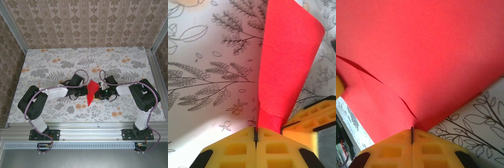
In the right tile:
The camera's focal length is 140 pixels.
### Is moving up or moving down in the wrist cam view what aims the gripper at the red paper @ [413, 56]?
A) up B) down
A) up

